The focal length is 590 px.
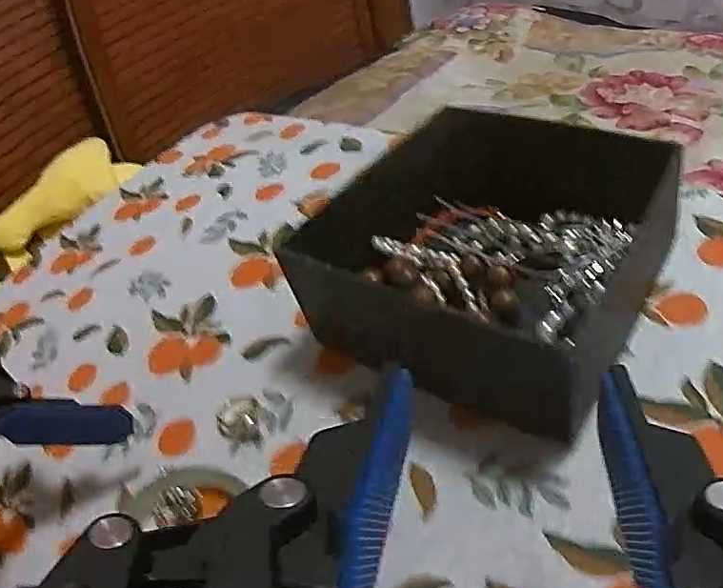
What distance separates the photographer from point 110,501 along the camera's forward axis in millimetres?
234

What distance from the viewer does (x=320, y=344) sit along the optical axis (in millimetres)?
272

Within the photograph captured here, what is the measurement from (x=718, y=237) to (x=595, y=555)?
0.567 ft

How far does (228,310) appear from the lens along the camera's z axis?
308 millimetres

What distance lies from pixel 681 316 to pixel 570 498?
3.86 inches

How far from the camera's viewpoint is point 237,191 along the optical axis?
405 millimetres

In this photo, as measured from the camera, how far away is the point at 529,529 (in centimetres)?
18.0

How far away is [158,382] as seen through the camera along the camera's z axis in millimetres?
281

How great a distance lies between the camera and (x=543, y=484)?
19.0 cm

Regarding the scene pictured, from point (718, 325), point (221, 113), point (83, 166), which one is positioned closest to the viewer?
point (718, 325)

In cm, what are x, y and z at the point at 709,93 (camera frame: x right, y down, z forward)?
(64.7, -37.9, 92.2)

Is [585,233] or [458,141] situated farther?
[458,141]

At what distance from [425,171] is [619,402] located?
210 mm

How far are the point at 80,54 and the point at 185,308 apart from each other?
2.441ft

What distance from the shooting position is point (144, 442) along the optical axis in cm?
25.5

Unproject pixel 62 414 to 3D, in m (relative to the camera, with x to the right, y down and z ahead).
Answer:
(-0.120, 0.048, 0.207)

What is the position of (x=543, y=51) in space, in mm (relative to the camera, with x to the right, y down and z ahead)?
(398, -552, 1208)

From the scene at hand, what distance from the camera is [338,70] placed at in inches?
51.89

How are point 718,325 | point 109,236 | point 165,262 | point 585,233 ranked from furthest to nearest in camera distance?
point 109,236 > point 165,262 > point 585,233 > point 718,325

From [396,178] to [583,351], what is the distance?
141 mm

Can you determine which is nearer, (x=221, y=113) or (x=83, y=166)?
(x=83, y=166)

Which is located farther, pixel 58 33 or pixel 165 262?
pixel 58 33

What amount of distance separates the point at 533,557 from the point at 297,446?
0.102 metres
